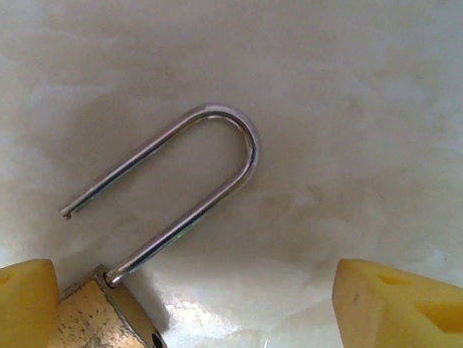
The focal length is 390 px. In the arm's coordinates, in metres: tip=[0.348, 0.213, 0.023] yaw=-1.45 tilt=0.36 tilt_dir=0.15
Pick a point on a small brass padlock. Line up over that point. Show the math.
Small brass padlock: at (104, 326)
Spot straight below the gripper: (196, 254)
Offset right in the picture ≈ -0.023 m
Offset up in the picture ≈ -0.013 m
Picture right, in the arm's axes = (cos(yaw), sin(yaw)) = (cos(-1.45), sin(-1.45)) = (0.121, -0.993)
Picture up, in the arm's axes = (-sin(yaw), cos(yaw)) = (0.993, 0.121)
Move = offset right × picture right + offset up × picture up = -0.023 × (0.121, -0.993) + (-0.013) × (0.993, 0.121) = (-0.016, 0.021) m
New position = tip + move = (0.348, 0.213) + (-0.016, 0.021) = (0.332, 0.234) m
Distance to move = √((-0.016)² + 0.021²) = 0.026 m
Lined up before the move (within 0.02 m)? 0.026 ≥ 0.02, so no
